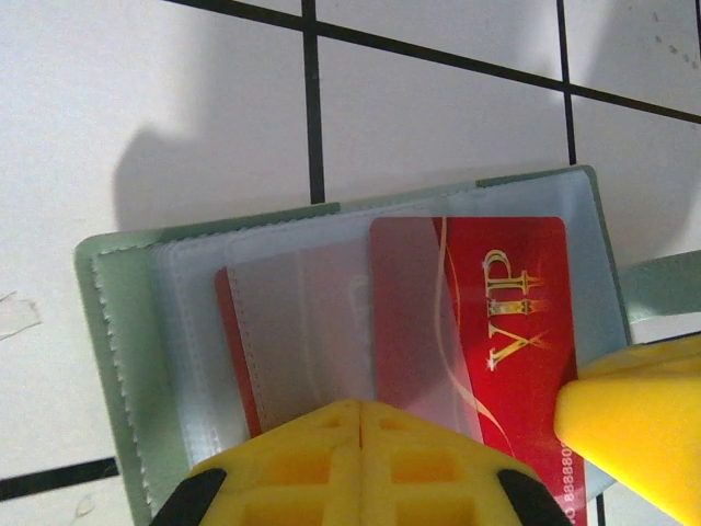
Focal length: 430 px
What's the camera depth reading for the point at (457, 139)? 13.0 centimetres.
Find the depth of the point at (687, 381). 8.8 centimetres.
Give me the range from the camera to the point at (18, 111). 8.1 centimetres.
What distance separates the point at (330, 243) from the camera? 9.7 centimetres.
In this picture, how far from the camera is the point at (538, 366)? 11.0 centimetres.
